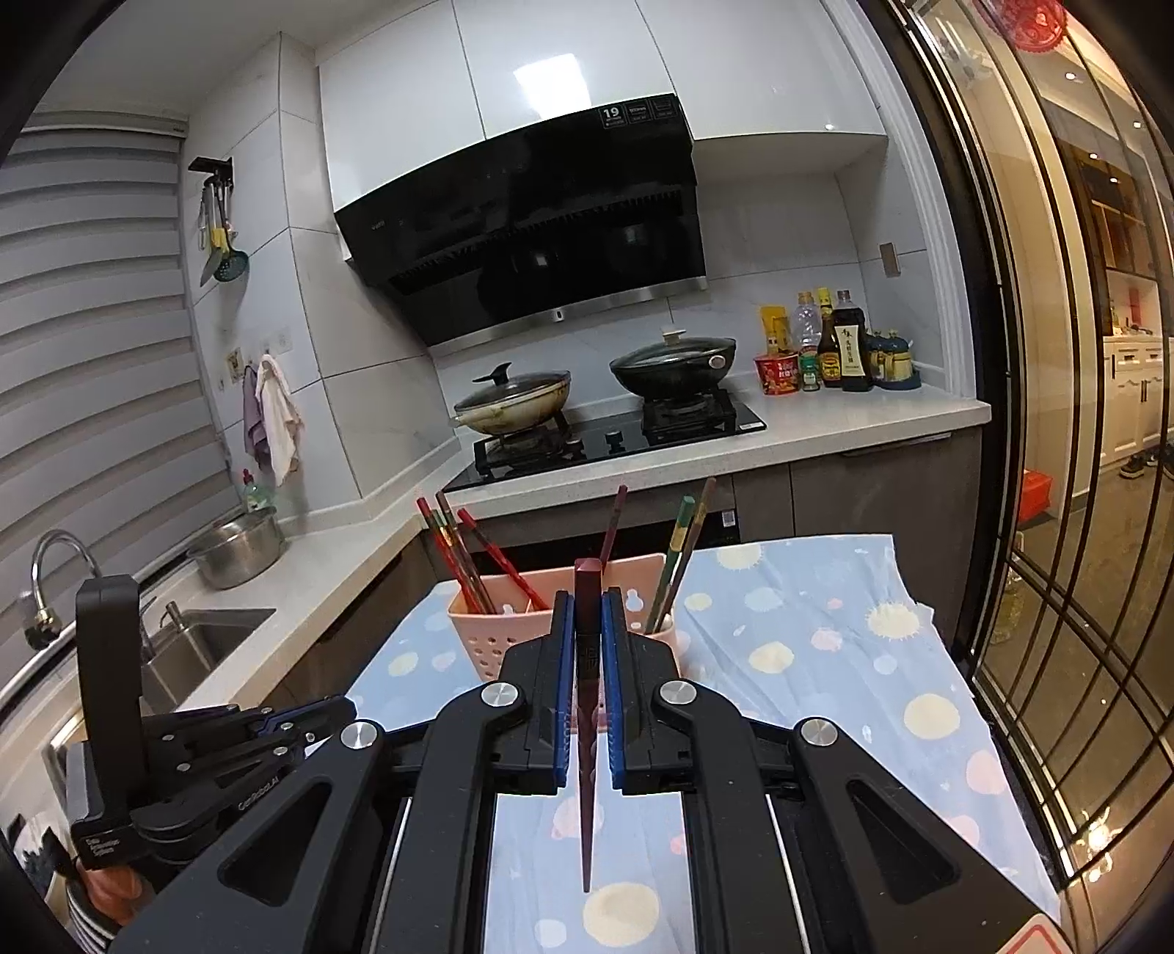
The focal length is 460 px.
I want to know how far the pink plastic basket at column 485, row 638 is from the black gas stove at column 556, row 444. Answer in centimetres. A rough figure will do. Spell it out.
Eighty-three centimetres.
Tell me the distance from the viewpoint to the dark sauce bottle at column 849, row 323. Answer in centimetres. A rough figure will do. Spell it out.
Ninety-seven centimetres.
